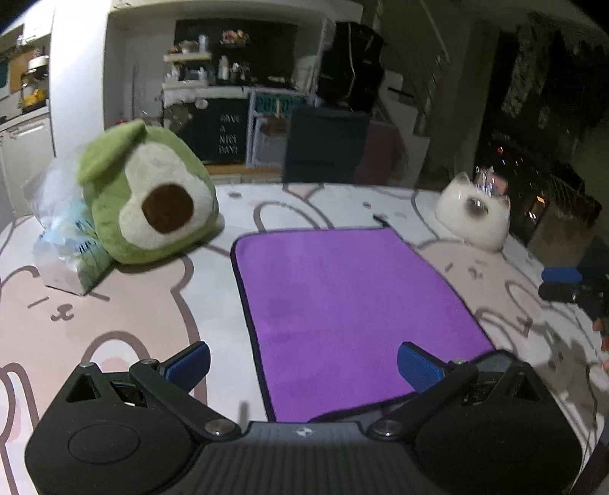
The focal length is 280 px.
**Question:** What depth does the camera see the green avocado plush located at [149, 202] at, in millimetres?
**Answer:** That's 291 millimetres.

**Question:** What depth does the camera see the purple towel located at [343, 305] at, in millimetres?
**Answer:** That's 325 millimetres.

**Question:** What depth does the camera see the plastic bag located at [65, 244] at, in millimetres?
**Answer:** That's 234 millimetres.

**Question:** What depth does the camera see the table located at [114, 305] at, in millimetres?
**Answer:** That's 272 millimetres.

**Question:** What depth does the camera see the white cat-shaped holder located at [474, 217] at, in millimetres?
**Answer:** That's 488 millimetres.

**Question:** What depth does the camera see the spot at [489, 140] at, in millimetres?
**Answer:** That's 2262 millimetres.

